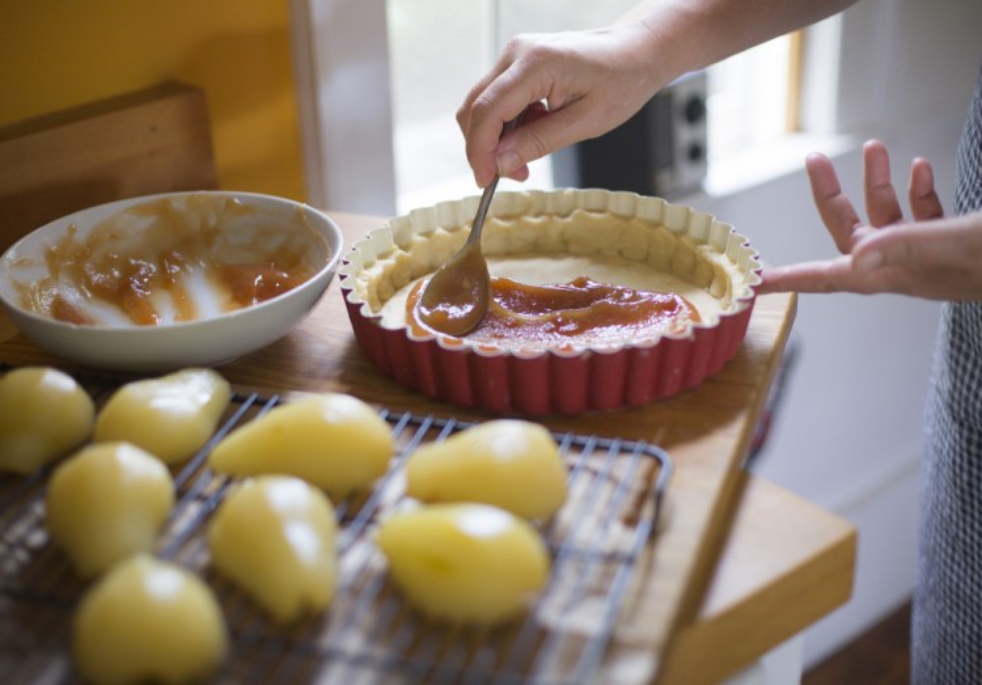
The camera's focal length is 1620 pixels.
[request] Report the longest visible dimension of the peeled pear at pixel (312, 444). I need it in mm. Format: JSON
[reply] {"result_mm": 84}
[request] Estimate the actual length of the pastry crust. I need it in mm. Format: JSON
[reply] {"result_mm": 241}
[request] Nearer to camera: the peeled pear at pixel (312, 444), or the pastry crust? Format: JSON
[reply] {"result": "peeled pear"}
[request] From where this photo was taken, how far away is the metal spoon at pixel (461, 278) (mm)? Format: JSON
[reply] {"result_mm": 931}
